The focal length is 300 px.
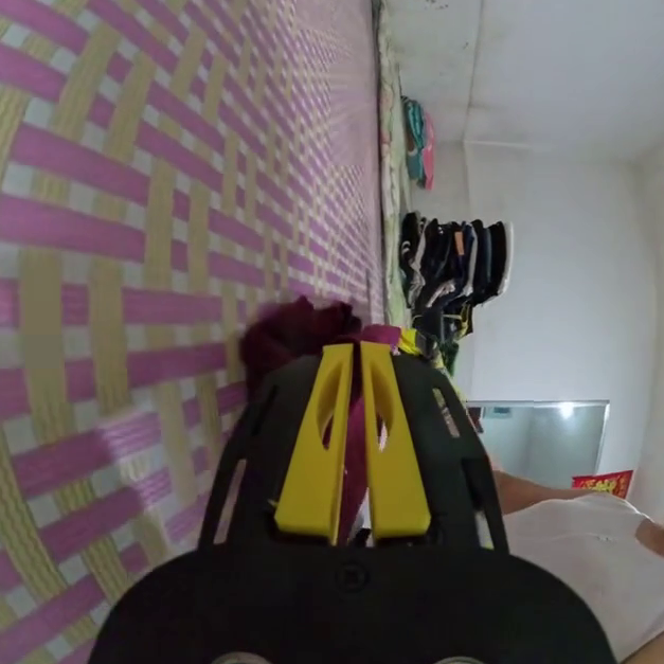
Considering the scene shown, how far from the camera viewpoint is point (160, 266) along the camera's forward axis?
0.417 feet

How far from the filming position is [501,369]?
2061 mm

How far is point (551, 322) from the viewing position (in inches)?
76.58

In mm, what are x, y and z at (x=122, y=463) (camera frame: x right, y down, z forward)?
(-87, 51, 99)

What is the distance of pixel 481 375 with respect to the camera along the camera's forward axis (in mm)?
2104

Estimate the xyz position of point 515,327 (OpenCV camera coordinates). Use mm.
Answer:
(1392, -45, 2030)

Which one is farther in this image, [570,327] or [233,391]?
[570,327]

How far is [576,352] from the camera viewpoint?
1.879 meters

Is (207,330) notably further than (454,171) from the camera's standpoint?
No

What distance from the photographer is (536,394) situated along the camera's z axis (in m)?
1.982

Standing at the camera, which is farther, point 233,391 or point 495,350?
point 495,350

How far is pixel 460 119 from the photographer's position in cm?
181.5

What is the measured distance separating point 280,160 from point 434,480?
27.2 centimetres

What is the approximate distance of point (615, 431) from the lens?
1.753m

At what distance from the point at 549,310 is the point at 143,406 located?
254.9cm

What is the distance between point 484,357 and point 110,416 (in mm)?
2360

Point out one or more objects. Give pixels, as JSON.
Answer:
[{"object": "red short sleeve", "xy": [297, 329]}]

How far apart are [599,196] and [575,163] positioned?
1.160ft
